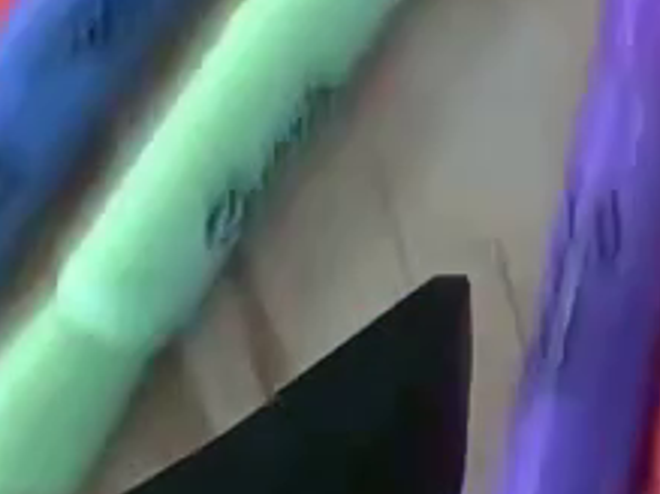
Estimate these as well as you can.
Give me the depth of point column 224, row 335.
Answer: About 14.0 cm from the camera.
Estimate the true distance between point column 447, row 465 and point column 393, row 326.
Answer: Approximately 1.4 cm.
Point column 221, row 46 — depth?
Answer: Maybe 12.8 cm.
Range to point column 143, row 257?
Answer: 13.0 cm, roughly.
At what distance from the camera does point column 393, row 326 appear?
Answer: Approximately 9.1 cm.
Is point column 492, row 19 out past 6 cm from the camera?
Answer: yes
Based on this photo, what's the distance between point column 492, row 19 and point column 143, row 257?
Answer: 5.6 cm
